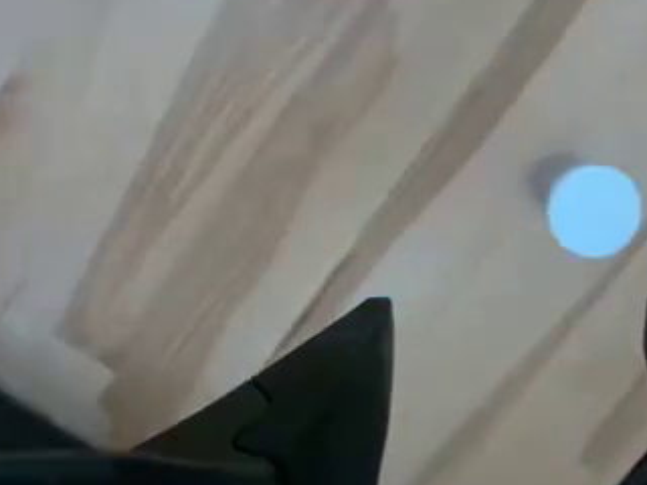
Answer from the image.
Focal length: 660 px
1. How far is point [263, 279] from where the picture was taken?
Depth: 0.257 meters.
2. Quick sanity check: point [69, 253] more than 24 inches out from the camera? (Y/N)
N
